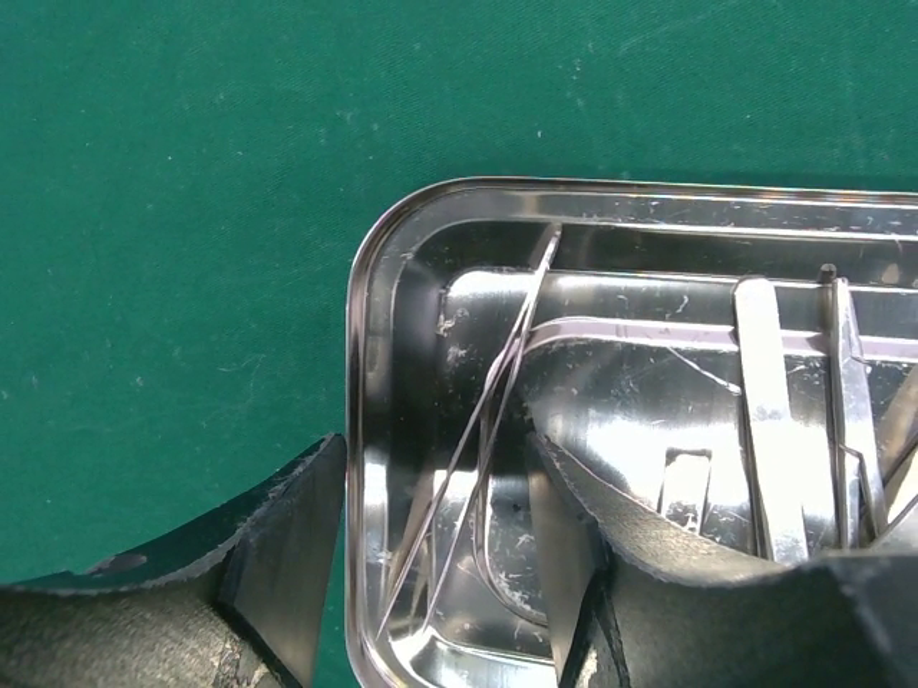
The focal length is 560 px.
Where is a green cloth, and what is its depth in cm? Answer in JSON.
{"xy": [205, 154], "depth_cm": 15.6}
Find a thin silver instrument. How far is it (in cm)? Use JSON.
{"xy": [766, 397], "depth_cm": 14.4}
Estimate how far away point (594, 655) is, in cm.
7.7
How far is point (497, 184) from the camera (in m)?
0.142
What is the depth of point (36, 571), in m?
0.194
